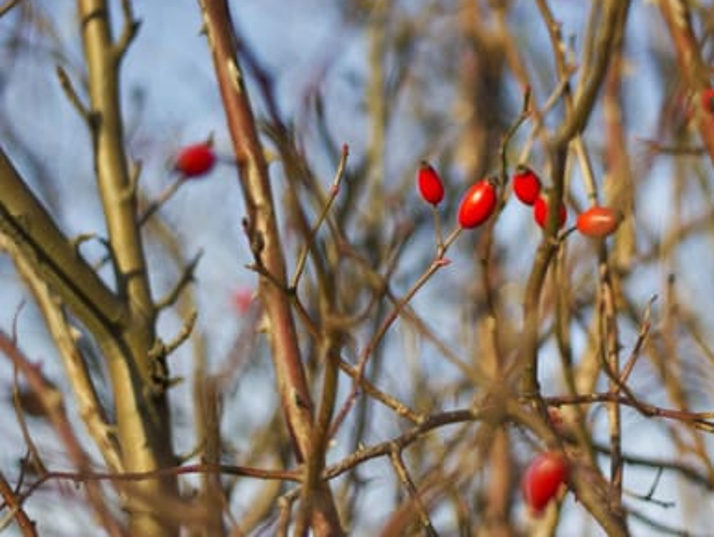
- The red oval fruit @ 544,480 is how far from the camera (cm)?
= 51.5
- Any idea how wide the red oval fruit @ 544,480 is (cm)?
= 1.1
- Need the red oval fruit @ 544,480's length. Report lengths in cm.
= 1.8
